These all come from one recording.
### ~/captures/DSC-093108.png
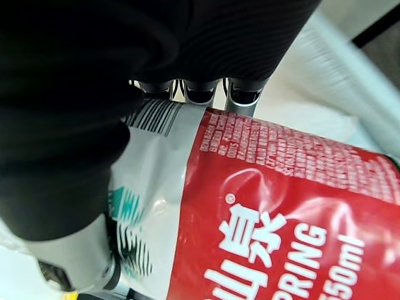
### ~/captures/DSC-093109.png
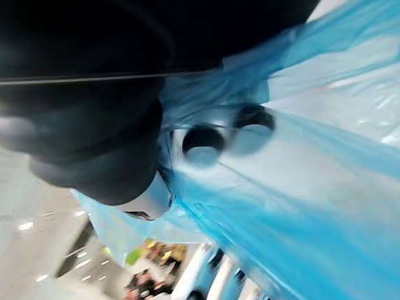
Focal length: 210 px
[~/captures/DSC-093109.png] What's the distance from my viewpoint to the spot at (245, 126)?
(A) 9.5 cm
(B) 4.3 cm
A
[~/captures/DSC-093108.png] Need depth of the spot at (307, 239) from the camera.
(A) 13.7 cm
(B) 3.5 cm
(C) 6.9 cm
C
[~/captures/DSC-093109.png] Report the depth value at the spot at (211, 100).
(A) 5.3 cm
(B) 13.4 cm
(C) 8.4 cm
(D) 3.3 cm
C
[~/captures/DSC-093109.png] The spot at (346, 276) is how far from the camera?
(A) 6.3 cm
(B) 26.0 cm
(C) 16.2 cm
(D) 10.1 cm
D
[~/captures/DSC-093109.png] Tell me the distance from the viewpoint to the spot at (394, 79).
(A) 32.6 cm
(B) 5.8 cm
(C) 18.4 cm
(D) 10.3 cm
D
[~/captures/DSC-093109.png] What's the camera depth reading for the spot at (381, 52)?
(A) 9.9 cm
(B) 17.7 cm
A
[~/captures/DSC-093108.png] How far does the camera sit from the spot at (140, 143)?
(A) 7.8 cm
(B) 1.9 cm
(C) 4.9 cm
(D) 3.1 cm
A
